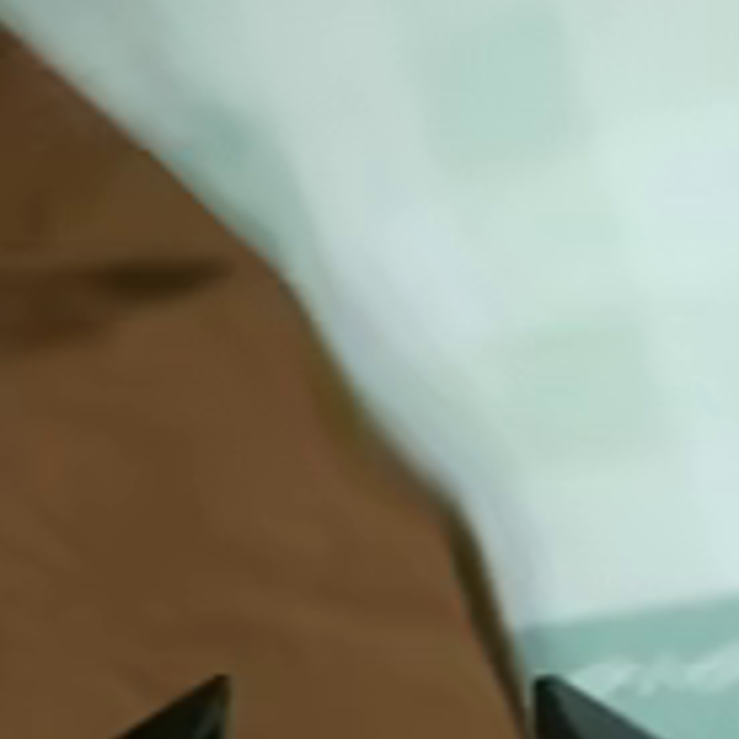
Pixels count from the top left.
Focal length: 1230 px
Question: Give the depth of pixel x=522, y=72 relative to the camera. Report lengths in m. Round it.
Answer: 0.31 metres, roughly.

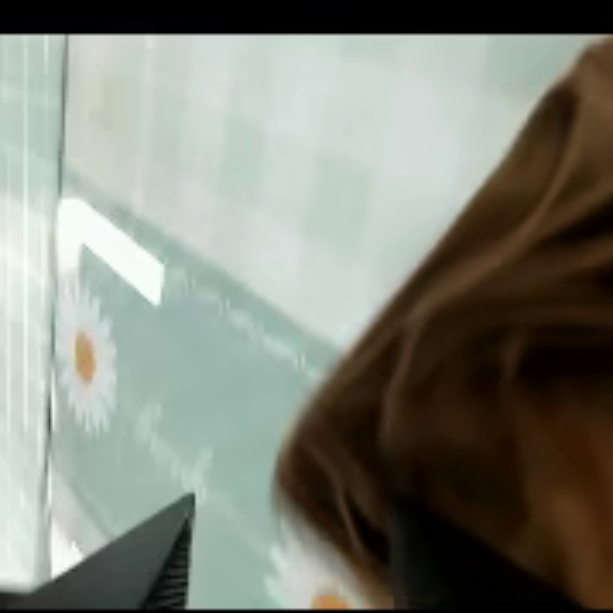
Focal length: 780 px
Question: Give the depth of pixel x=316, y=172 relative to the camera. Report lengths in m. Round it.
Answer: 0.33 metres, roughly.

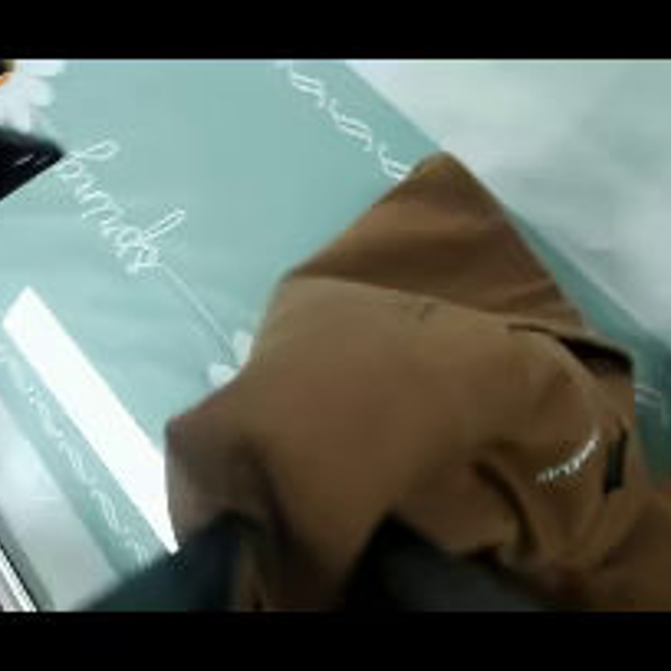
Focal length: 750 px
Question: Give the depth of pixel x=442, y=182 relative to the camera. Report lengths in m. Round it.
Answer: 0.32 metres, roughly.

